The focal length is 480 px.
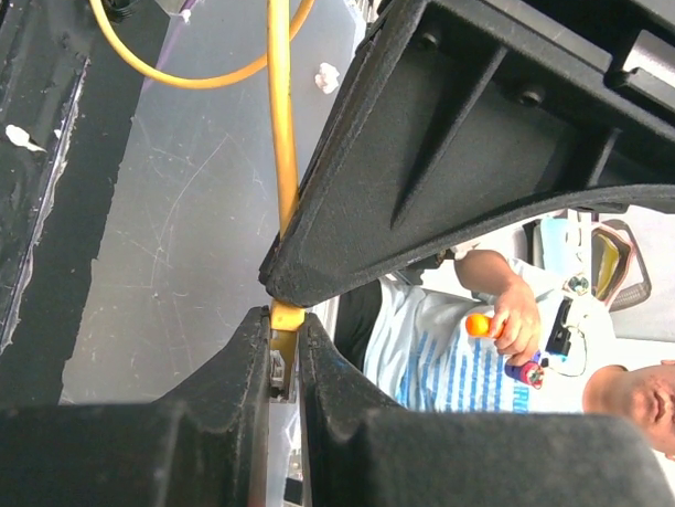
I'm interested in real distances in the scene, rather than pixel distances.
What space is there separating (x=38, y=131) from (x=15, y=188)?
0.150ft

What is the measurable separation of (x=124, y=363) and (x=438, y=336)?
766mm

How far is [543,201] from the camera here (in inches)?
4.98

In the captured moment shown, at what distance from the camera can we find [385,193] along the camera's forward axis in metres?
0.126

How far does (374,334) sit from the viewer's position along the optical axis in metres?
1.001

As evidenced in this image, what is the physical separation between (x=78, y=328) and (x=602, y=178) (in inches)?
14.16

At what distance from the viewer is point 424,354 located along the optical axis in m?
1.030

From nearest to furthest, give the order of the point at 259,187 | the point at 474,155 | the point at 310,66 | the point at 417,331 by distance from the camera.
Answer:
the point at 474,155 → the point at 259,187 → the point at 310,66 → the point at 417,331

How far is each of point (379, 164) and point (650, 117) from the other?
6.4 centimetres

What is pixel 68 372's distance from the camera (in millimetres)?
346

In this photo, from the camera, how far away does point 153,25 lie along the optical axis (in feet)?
1.391

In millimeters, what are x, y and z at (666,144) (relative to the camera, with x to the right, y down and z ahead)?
(80, -27, 124)

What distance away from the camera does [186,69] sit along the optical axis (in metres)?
0.466

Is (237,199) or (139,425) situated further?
(237,199)

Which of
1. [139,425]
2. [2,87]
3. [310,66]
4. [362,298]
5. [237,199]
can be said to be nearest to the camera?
[139,425]

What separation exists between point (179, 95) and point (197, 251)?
15.4 cm

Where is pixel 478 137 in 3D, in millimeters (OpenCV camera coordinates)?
(36, -30, 128)

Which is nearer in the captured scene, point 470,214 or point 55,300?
point 470,214

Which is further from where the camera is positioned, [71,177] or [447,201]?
[71,177]

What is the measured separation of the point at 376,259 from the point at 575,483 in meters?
0.098

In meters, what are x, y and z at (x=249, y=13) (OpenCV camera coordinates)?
(-0.105, -0.284, 0.561)

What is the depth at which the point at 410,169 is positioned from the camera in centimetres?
12.6

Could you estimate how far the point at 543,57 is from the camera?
11.3cm
